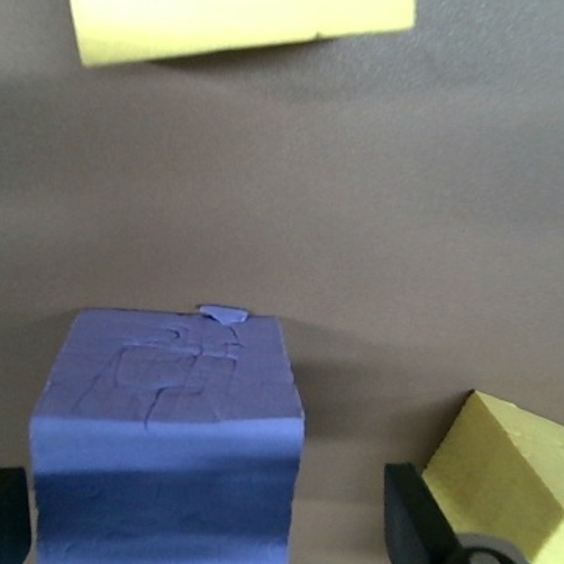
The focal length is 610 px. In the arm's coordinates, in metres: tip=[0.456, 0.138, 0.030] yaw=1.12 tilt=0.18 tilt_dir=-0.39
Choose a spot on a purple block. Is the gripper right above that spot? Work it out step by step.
Purple block: pixel (166, 483)
Spot straight below the gripper: (207, 472)
Error right in the picture ≈ -0.008 m
Error up in the picture ≈ 0.014 m
Picture right, in the arm's axes = (cos(yaw), sin(yaw)) = (cos(1.12), sin(1.12)) = (0.436, 0.900)
Picture up, in the arm's axes = (-sin(yaw), cos(yaw)) = (-0.900, 0.436)
Move = error right × picture right + error up × picture up = -0.008 × (0.436, 0.900) + 0.014 × (-0.900, 0.436) = (-0.016, -0.001) m
Target = tip + move = (0.456, 0.138) + (-0.016, -0.001) = (0.440, 0.137) m
Distance to move = √((-0.016)² + (-0.001)²) = 0.016 m
Lined up (within 0.02 m)? 0.016 < 0.02, so yes
